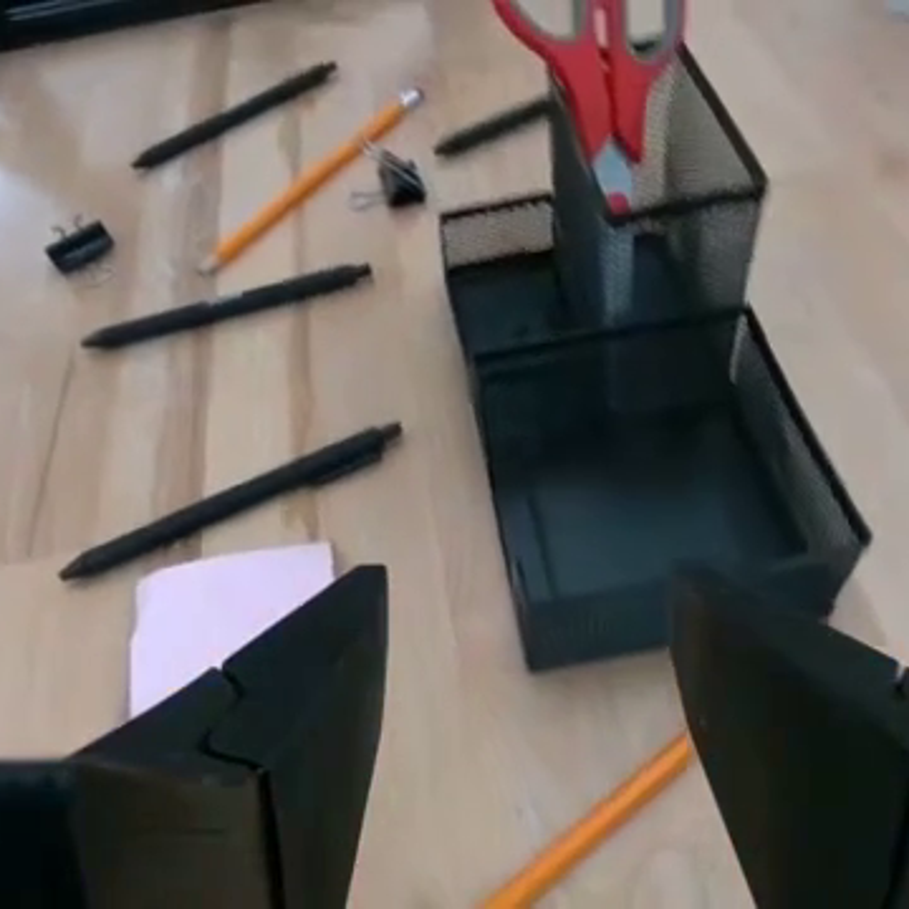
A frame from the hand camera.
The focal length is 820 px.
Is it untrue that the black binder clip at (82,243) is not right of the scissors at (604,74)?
no
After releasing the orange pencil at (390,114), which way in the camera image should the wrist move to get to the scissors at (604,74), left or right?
right
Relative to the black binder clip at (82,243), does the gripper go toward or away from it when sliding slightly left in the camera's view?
toward
